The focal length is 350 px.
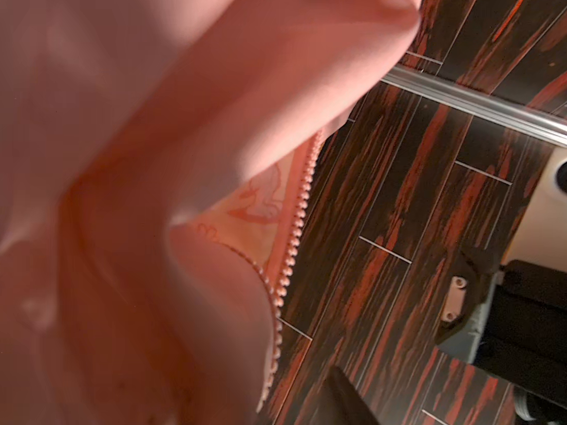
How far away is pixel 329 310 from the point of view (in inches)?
29.54

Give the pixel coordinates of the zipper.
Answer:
(294, 240)

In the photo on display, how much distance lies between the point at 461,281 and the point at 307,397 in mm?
582

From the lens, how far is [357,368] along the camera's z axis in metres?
0.726

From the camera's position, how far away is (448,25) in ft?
2.130

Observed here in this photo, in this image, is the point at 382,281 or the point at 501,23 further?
the point at 382,281

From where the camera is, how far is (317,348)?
2.427ft

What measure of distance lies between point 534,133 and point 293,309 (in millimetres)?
602

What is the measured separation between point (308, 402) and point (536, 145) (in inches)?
26.52

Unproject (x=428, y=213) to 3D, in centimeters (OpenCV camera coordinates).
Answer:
(29.7, 0.0, 76.6)

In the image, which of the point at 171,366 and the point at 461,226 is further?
the point at 461,226

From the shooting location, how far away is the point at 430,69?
775 mm

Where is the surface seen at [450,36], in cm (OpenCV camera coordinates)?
(30.6, -30.8, 67.0)

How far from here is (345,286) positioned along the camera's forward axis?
0.755 m

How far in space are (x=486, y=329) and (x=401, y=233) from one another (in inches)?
21.23

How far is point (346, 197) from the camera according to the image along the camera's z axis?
79.0cm

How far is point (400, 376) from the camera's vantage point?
71.6cm

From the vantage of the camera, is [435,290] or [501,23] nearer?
[501,23]
